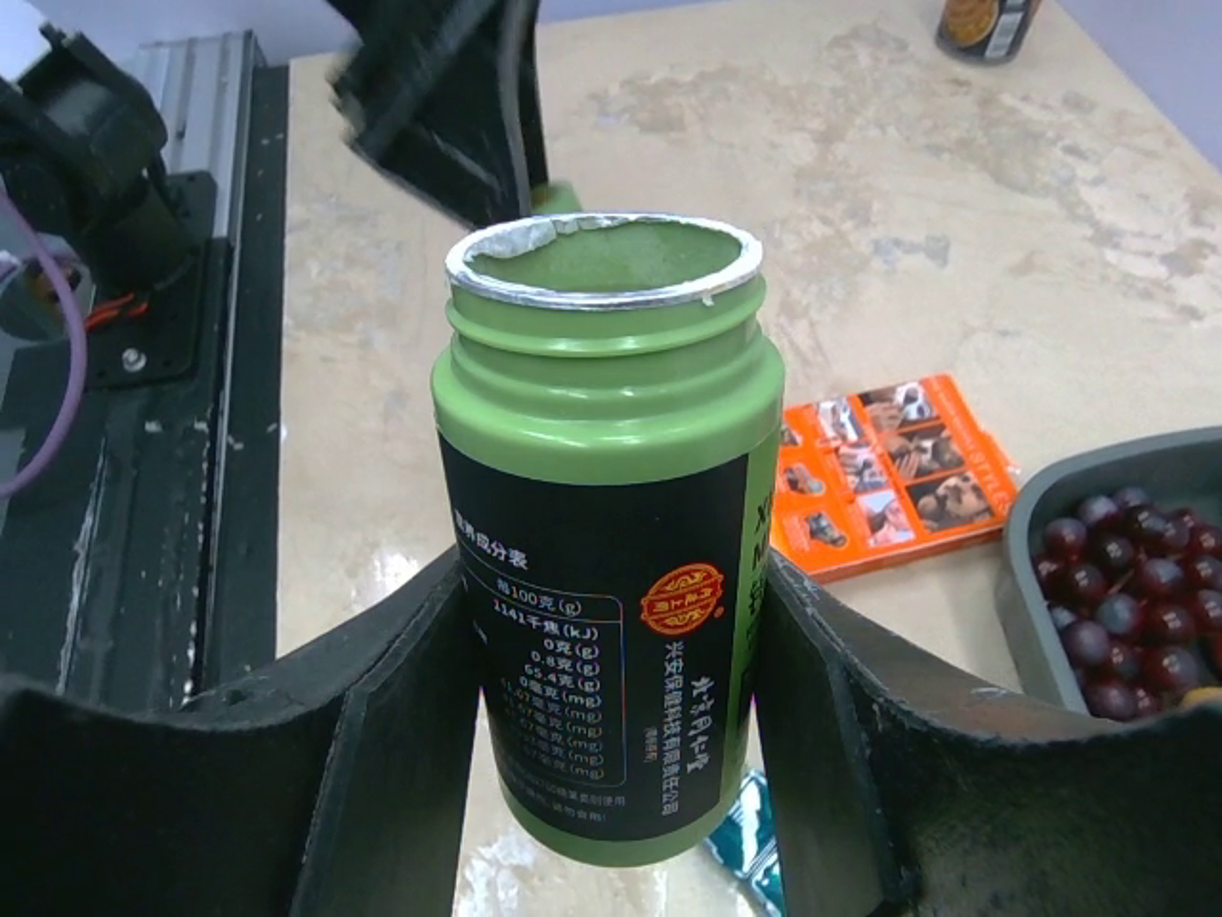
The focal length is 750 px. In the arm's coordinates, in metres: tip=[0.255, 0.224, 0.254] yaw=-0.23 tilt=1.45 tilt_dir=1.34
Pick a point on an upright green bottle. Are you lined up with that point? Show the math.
Upright green bottle: at (602, 459)
Where the gripper would land if lowered straight down: (625, 784)
Offset right in the picture ≈ -0.001 m
Offset up in the picture ≈ -0.017 m, after correcting for the viewing angle (in raw pixels, the point is above the landing spot)
Picture right, in the arm's axes = (cos(yaw), sin(yaw)) = (cos(-0.23), sin(-0.23)) = (0.974, -0.228)
Picture up, in the arm's axes = (-sin(yaw), cos(yaw)) = (0.228, 0.974)
Move = offset right × picture right + offset up × picture up = -0.001 × (0.974, -0.228) + (-0.017) × (0.228, 0.974) = (-0.005, -0.016) m
Goal = tip + move = (0.255, 0.224) + (-0.005, -0.016) = (0.250, 0.208) m
Length of the move = √((-0.005)² + (-0.016)²) = 0.017 m
Lined up (within 0.02 m)? 0.017 < 0.02, so yes
